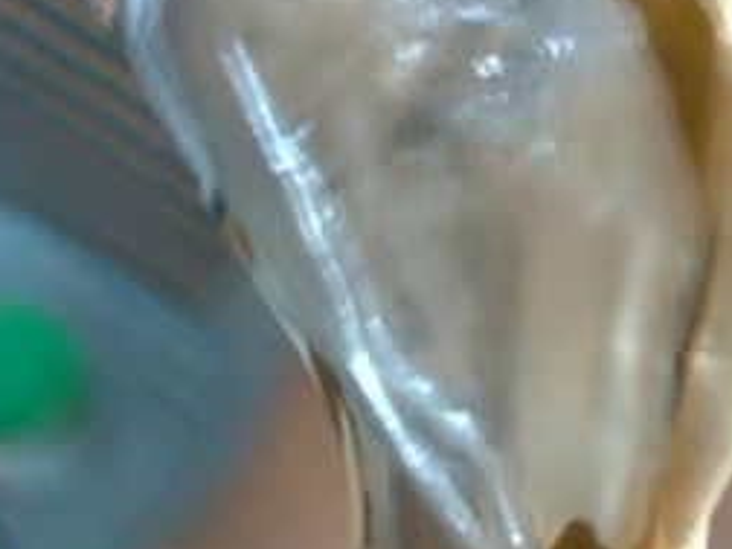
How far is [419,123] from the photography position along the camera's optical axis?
13.3 cm

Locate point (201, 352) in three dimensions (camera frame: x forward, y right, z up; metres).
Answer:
(0.574, -0.090, -0.046)

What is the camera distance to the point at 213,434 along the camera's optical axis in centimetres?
55.0

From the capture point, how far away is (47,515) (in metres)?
0.517

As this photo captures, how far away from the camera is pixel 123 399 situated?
0.556 m

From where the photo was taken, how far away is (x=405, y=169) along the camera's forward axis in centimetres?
13.3

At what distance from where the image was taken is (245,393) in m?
0.564

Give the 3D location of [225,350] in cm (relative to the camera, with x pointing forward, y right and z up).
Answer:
(57.5, -7.8, -4.5)

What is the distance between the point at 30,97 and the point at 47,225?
0.097 meters

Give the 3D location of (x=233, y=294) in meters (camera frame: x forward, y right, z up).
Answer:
(0.550, -0.069, -0.012)

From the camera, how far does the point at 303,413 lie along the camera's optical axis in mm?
596

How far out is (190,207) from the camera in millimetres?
504

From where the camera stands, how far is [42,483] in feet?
1.721

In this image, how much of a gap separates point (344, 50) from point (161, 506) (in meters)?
0.430

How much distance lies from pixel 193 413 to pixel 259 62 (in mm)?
434

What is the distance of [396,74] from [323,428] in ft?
1.556
